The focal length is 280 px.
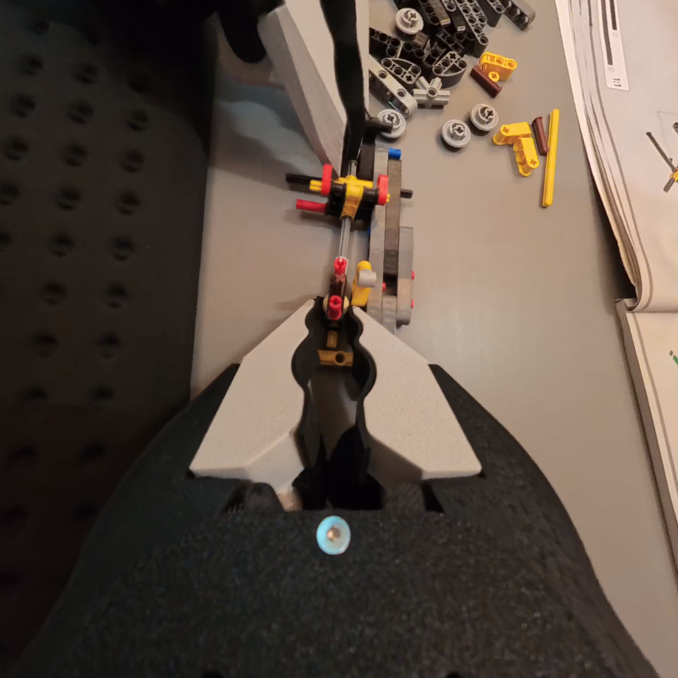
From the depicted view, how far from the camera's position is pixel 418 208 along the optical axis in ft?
0.559

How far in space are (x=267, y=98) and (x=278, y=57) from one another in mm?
68

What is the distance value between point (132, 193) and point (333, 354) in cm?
11.7

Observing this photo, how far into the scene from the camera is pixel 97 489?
109 mm

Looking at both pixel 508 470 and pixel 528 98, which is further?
pixel 528 98

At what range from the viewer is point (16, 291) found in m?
0.116

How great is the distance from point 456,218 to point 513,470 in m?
0.153

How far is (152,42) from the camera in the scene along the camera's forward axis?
141mm

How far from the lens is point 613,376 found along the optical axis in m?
0.169

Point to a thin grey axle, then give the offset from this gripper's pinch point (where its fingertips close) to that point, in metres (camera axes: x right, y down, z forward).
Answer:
(344, 242), offset (0.004, -0.036, 0.000)

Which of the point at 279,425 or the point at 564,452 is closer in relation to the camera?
the point at 279,425

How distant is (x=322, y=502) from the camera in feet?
0.450

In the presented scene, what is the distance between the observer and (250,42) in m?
0.120

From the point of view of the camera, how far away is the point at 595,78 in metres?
0.203

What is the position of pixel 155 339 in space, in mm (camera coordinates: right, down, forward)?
(-80, 0, 124)

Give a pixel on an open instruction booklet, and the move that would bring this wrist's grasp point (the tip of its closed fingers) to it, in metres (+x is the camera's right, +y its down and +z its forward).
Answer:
(624, 146), offset (0.193, -0.115, 0.040)

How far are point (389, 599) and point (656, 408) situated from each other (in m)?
0.213

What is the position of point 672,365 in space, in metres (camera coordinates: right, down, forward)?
(0.198, 0.016, 0.169)
